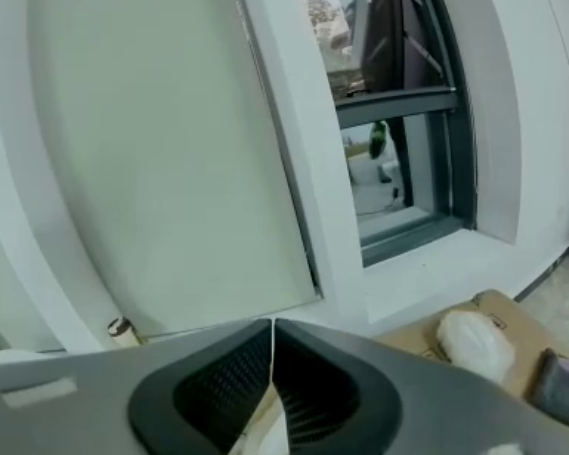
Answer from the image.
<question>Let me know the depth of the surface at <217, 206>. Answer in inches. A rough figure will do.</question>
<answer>About 26 in.</answer>
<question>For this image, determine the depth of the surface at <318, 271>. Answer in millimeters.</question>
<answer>About 771 mm.</answer>
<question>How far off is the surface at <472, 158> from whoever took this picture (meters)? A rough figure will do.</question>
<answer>About 0.82 m.</answer>
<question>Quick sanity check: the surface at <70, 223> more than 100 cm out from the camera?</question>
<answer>No.</answer>
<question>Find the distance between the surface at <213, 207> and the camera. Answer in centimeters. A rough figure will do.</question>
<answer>About 67 cm.</answer>
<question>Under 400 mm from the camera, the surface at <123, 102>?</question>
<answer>No.</answer>
